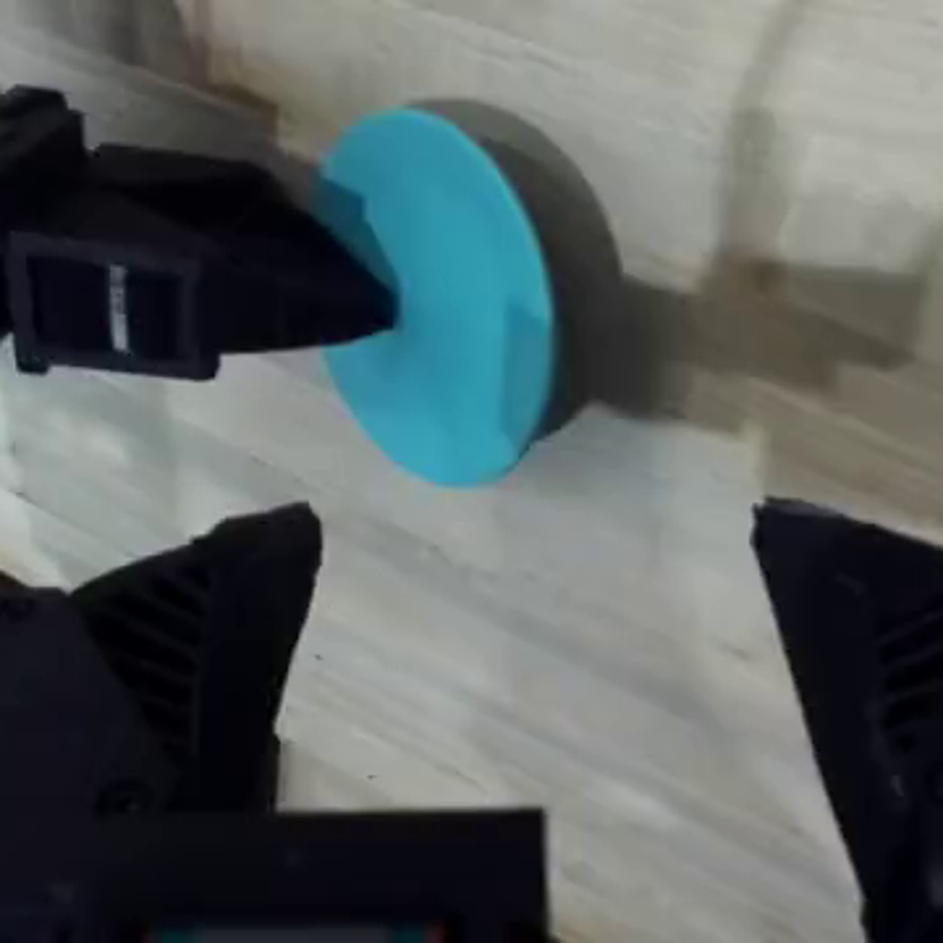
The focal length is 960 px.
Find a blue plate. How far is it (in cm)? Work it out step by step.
Position in the image: (446, 381)
Opposite edges: (426, 114), (451, 482)
Size in pixels = sqrt((451 - 426)**2 + (482 - 114)**2) = 369 px
Real size ~ 11.5 cm
Distance = focal length * real size / size in pixels = 960 * 11.5 / 369 = 29.9 cm
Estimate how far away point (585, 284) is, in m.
0.289
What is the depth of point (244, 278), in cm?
26.7
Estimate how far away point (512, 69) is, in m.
0.271
